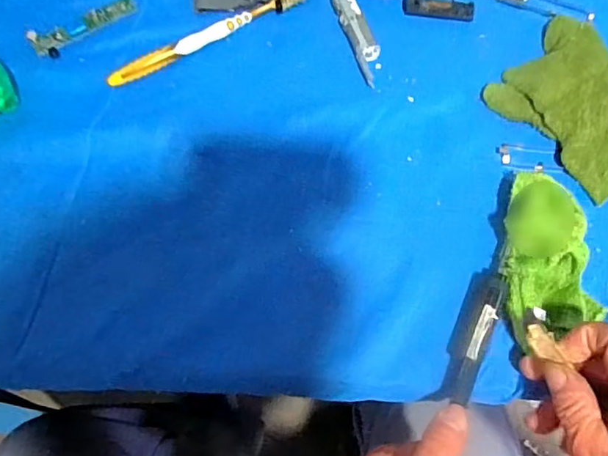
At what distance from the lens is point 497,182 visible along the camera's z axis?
1.295ft

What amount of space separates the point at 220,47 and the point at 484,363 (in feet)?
1.105

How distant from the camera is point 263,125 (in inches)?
17.43

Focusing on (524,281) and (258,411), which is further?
(258,411)

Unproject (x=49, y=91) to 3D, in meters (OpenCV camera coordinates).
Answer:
(-0.209, -0.114, 0.486)

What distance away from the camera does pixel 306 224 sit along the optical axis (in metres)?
0.405

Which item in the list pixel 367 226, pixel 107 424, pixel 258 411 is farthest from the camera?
pixel 258 411

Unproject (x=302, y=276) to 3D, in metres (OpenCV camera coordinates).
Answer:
(0.001, 0.034, 0.388)

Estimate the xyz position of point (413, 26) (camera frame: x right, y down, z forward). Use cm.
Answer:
(9.6, -17.3, 46.5)

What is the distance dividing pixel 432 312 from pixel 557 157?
0.155 metres

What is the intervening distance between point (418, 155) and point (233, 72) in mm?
174

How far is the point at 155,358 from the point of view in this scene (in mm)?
383

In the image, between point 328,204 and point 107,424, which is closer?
point 328,204

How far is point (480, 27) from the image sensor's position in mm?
454

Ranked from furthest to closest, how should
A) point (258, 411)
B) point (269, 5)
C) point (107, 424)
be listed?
1. point (258, 411)
2. point (107, 424)
3. point (269, 5)

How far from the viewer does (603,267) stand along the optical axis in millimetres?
357

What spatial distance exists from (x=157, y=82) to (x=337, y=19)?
0.161 m

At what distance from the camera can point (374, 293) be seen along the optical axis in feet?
1.230

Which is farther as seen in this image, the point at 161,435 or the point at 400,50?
the point at 161,435

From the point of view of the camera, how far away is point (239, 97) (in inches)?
18.01

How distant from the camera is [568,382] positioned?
286 mm

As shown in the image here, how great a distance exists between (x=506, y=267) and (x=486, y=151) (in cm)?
10.2

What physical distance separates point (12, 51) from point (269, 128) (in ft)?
0.786
